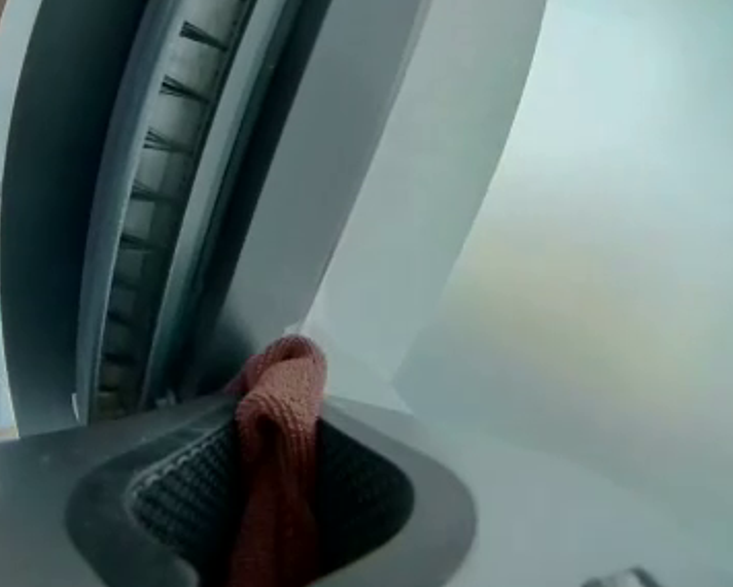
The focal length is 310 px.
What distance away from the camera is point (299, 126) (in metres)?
0.081

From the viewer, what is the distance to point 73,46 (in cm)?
4.4

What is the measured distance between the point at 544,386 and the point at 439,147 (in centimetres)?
9.0

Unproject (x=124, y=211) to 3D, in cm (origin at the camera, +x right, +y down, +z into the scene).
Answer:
(-6.1, -2.0, 6.1)

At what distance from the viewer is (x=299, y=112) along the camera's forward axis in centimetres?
7.8

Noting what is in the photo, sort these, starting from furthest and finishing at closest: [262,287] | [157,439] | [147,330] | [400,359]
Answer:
[400,359] > [262,287] > [147,330] > [157,439]

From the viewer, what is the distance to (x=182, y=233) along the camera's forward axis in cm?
7.5

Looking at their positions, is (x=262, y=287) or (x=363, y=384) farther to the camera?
(x=363, y=384)

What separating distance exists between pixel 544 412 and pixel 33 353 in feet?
0.628

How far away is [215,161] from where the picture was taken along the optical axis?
7.1 centimetres

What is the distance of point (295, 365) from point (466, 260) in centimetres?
7.0

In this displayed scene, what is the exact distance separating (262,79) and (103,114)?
0.164 feet

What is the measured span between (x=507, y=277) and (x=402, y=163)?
56 millimetres

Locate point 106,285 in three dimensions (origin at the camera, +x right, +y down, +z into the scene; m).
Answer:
(-0.071, 0.000, 0.067)

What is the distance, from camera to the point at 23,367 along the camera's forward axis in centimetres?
7.9

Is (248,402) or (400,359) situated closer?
(248,402)

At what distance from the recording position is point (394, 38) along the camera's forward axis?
3.66 inches

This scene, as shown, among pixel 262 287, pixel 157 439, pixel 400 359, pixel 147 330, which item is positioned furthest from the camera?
pixel 400 359

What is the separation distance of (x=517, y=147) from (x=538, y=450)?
10.3cm

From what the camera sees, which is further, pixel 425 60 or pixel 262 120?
pixel 425 60

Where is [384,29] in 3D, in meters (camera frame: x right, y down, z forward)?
(0.011, -0.089, 0.086)

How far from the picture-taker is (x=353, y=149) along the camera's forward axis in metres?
0.108

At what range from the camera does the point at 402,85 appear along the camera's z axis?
0.109 m
